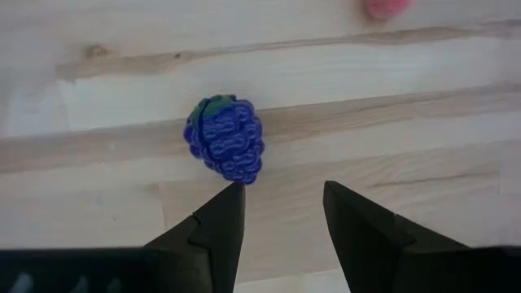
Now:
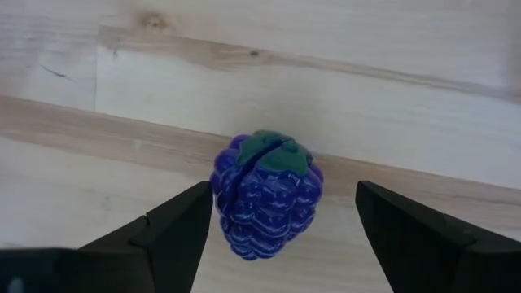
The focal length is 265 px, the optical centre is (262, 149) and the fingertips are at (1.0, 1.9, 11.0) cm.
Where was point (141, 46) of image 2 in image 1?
[92, 72]
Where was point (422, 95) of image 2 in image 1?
[299, 53]
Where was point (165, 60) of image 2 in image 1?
[115, 77]
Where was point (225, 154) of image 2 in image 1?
[187, 129]
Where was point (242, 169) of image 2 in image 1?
[198, 126]
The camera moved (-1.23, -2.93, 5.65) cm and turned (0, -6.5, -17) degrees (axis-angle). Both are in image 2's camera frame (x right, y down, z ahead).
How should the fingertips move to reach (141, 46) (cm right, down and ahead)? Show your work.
Same point in image 1: (92, 72)
Lens distortion: small
With the camera's turn undone = (92, 72) rotated by (0, 6.5, 17) degrees = (159, 37)
Disparity in x = 159 - 141 = 18 px
Pixels from centre = 159 - 262 = -103 px
Depth = (focal length × move right - pixels from centre × move ahead) / disparity = (265 × (-1.23) - (-103) × 5.65) / 18 = (-325.95 - (-581.95)) / 18 = 256 / 18 = 14.2 cm
Right of the camera = (x - centre x) × depth / focal length = (141 - 262) × 14.2 / 265 = -6.5 cm
Down from the camera = (y - centre y) × depth / focal length = (46 - 149) × 14.2 / 265 = -5.5 cm
Offset = (right, down, depth) - fingertips = (-6.5, -5.5, 14.2) - (1.0, 1.9, 11.0) = (-7.5, -7.4, 3.2) cm
Between the fingers? no
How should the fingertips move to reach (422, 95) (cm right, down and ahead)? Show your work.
Same point in image 1: (299, 53)
Lens distortion: small
With the camera's turn undone = (299, 53) rotated by (0, 6.5, 17) degrees = (357, 70)
Disparity in x = 357 - 422 = -65 px
Pixels from centre = 357 - 262 = 95 px
Depth = (focal length × move right - pixels from centre × move ahead) / disparity = (265 × (-1.23) - 95 × 5.65) / (-65) = (-325.95 - 536.75) / (-65) = -862.7 / (-65) = 13.3 cm
Right of the camera = (x - centre x) × depth / focal length = (422 - 262) × 13.3 / 265 = 8.0 cm
Down from the camera = (y - centre y) × depth / focal length = (95 - 149) × 13.3 / 265 = -2.7 cm
Offset = (right, down, depth) - fingertips = (8.0, -2.7, 13.3) - (1.0, 1.9, 11.0) = (7.0, -4.6, 2.3) cm
Between the fingers? no
